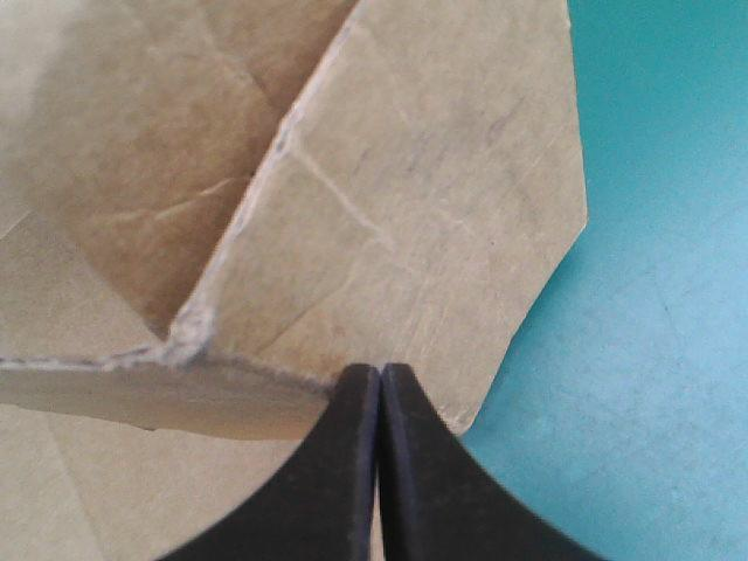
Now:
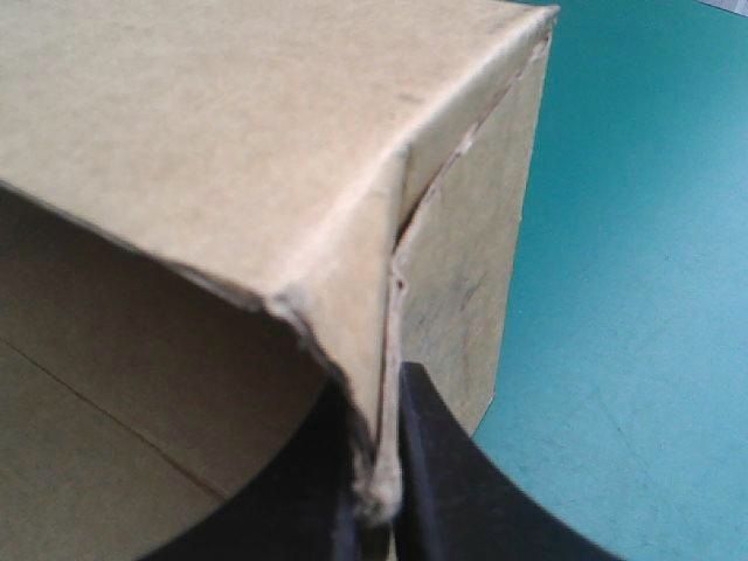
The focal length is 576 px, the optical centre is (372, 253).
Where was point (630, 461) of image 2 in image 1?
[656, 351]
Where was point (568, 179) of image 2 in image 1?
[663, 35]
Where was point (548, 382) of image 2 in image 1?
[589, 270]
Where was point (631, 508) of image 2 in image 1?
[645, 395]
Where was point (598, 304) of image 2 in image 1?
[663, 189]
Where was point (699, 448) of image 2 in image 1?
[734, 345]
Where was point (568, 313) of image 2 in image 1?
[626, 199]
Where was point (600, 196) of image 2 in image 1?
[697, 57]
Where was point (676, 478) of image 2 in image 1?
[699, 372]
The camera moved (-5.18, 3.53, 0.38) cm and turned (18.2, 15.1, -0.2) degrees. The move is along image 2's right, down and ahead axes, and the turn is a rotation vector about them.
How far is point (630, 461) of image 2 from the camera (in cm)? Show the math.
Same point in image 1: (656, 351)
Lens distortion: small
With the camera's turn undone = (656, 351) rotated by (-18.2, -15.1, 0.2) degrees = (504, 539)
Disparity in x = 504 − 630 = -126 px
Pixels from centre = 504 − 372 = 132 px
Depth = (focal length × move right − pixels from centre × move ahead) ÷ disparity = (576 × (-5.18) − 132 × 0.38) ÷ (-126) = (-2983.68 − 50.16) ÷ (-126) = -3033.84 ÷ (-126) = 24.1 cm
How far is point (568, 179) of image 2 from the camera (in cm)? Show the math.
Same point in image 1: (663, 35)
Lens distortion: small
With the camera's turn undone = (663, 35) rotated by (-18.2, -15.1, 0.2) degrees = (480, 239)
Disparity in x = 480 − 568 = -88 px
Pixels from centre = 480 − 372 = 108 px
Depth = (focal length × move right − pixels from centre × move ahead) ÷ disparity = (576 × (-5.18) − 108 × 0.38) ÷ (-88) = (-2983.68 − 41.04) ÷ (-88) = -3024.72 ÷ (-88) = 34.4 cm
